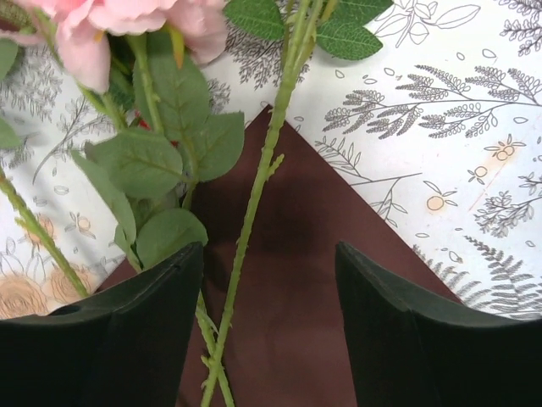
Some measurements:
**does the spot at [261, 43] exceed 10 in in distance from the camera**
no

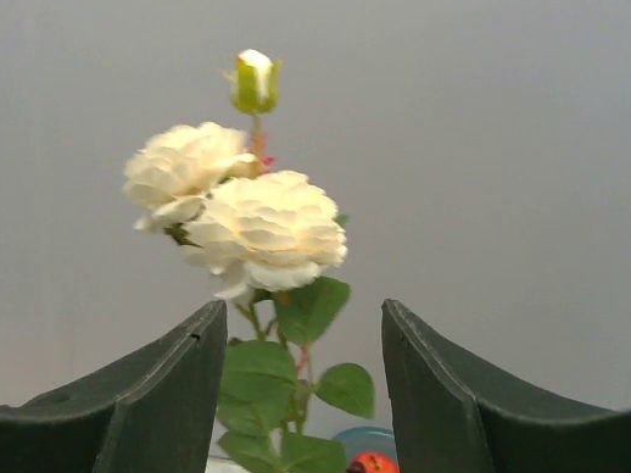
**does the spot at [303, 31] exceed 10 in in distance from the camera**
yes

